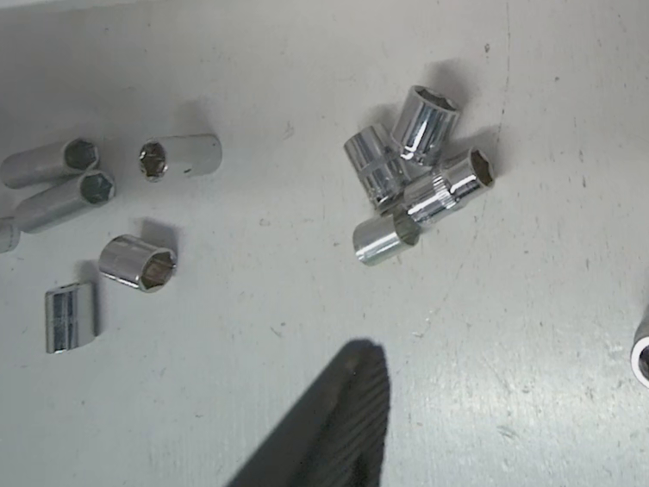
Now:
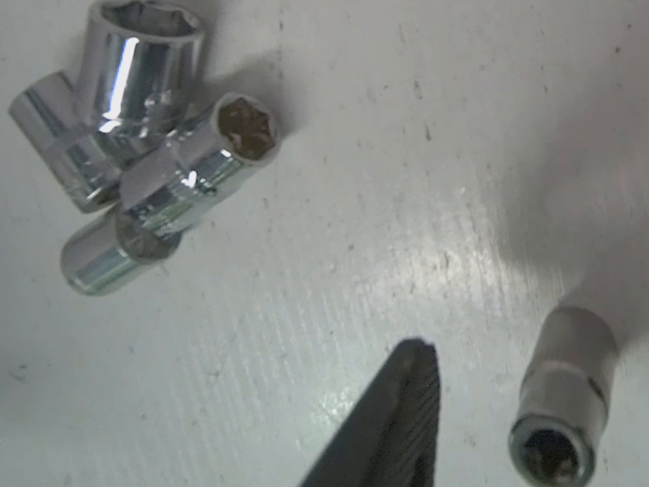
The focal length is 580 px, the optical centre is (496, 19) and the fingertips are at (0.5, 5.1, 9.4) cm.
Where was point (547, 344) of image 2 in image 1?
[646, 324]
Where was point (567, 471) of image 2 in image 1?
out of view
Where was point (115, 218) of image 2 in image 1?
[392, 215]
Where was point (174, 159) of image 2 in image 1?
[440, 181]
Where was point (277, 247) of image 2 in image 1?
[478, 249]
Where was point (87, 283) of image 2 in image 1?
[364, 256]
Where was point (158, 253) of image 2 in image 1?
[411, 243]
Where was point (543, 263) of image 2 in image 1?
[648, 271]
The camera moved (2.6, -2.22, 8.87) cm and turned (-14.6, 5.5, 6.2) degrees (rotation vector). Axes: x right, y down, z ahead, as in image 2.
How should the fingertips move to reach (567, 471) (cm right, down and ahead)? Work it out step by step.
In image 1: out of view, so can't triangulate
Depth ≈ 8.9 cm
Right of the camera ≈ 1.1 cm
Down from the camera ≈ 6.5 cm
From the fingertips = (right, down, depth) - fingertips = (1.1, 6.5, 8.9) - (0.5, 5.1, 9.4) = (0.6, 1.4, -0.5) cm
Between the fingers? yes
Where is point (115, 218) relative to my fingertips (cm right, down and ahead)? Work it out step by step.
In image 1: (392, 215)
Lens distortion: small
Corrected for the turn = (392, 215) rotated by (14.6, -5.5, -6.2) degrees = (354, 75)
Shift in x = 354 - 115 = 239 px
Pixels from centre = 354 - 496 = -142 px
Depth = (focal length * move right - pixels from centre * move ahead) / shift = (580 * 2.6 - (-142) * 8.87) / 239 = (1508 - (-1259.54)) / 239 = 2767.54 / 239 = 11.6 cm
Right of the camera ≈ -7.7 cm
Down from the camera ≈ 3.7 cm
From the fingertips = (right, down, depth) - fingertips = (-7.7, 3.7, 11.6) - (0.5, 5.1, 9.4) = (-8.2, -1.4, 2.2) cm
Between the fingers? no
